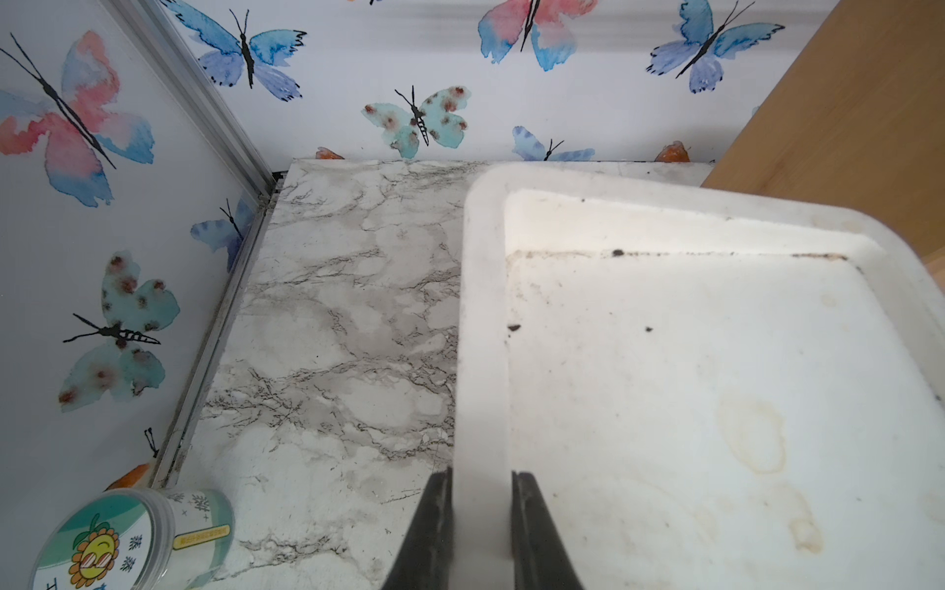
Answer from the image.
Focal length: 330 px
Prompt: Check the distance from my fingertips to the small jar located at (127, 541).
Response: 30.3cm

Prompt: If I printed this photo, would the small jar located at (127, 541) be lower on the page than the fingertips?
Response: yes

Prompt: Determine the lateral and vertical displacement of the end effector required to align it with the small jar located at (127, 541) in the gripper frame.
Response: 24.6cm left / 16.1cm down

